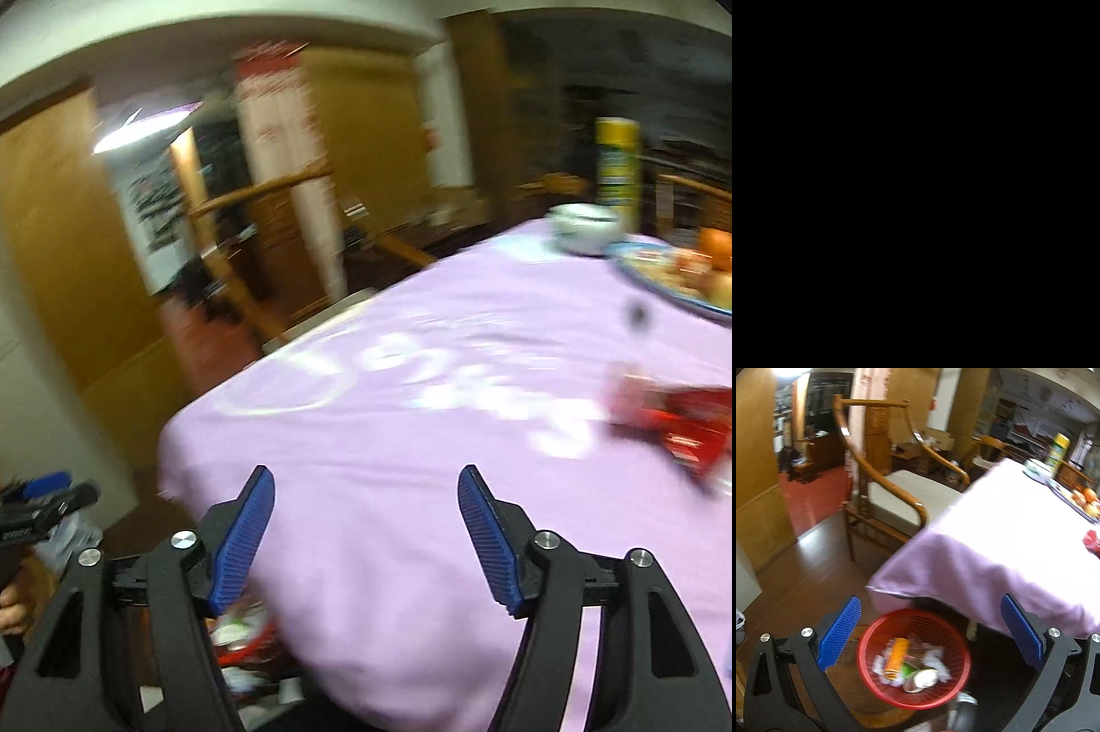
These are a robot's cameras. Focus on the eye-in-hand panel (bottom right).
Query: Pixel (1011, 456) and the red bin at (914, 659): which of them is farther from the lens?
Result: Pixel (1011, 456).
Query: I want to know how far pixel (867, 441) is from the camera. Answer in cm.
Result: 73.0 cm.
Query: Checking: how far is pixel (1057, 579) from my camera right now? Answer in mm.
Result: 180 mm.
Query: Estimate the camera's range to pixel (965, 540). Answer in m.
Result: 0.204 m.
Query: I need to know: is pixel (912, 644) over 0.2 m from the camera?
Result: Yes.
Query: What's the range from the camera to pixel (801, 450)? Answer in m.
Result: 2.240 m.
